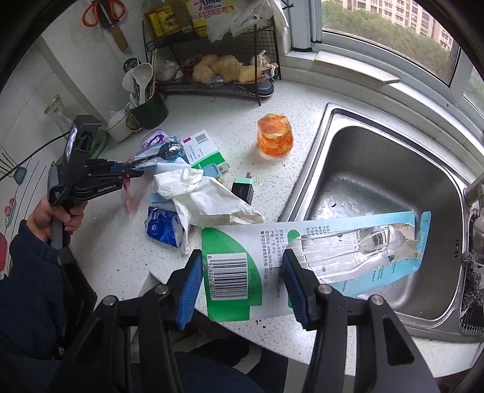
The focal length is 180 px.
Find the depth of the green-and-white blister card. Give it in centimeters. 11.9 centimeters
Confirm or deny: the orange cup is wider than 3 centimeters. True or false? True
